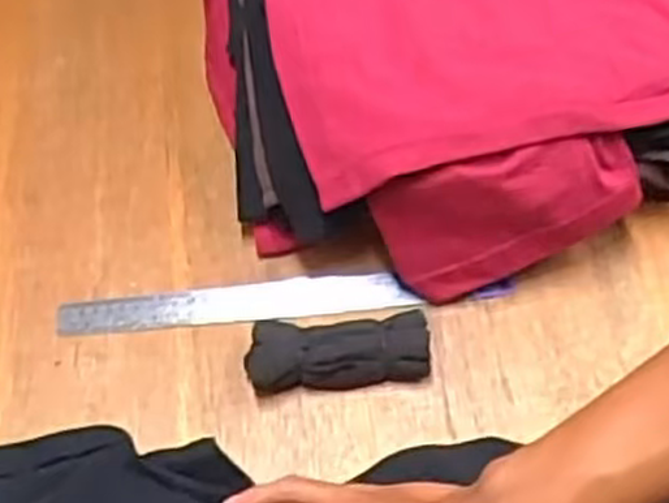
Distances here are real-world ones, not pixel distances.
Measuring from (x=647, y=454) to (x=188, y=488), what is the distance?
0.300 metres

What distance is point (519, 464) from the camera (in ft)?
1.616

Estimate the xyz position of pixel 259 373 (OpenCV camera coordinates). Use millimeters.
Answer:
(-51, 82, 675)

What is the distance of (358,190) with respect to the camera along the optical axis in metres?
0.644

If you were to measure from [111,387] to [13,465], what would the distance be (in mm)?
81

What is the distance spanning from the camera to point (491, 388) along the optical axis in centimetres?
69.0

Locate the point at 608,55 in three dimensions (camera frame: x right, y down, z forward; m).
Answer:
(0.197, -0.141, 0.686)

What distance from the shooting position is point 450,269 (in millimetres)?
697

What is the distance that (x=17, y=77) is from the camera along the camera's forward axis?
2.746 ft

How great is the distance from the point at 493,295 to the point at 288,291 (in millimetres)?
152

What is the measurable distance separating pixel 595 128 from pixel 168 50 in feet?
1.307

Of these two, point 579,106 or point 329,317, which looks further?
point 329,317

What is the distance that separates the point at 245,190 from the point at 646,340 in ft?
1.033

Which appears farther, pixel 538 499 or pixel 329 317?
pixel 329 317

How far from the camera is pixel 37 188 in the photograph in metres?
0.797

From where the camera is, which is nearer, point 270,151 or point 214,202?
point 270,151

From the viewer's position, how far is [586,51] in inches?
27.23

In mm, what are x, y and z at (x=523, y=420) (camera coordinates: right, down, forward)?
(131, 115, 680)

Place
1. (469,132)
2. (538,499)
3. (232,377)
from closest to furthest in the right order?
(538,499), (469,132), (232,377)

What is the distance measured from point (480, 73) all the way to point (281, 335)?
0.230 metres

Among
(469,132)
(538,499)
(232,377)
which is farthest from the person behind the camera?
(232,377)

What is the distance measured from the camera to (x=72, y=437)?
668 millimetres

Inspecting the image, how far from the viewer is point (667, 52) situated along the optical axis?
0.683 m
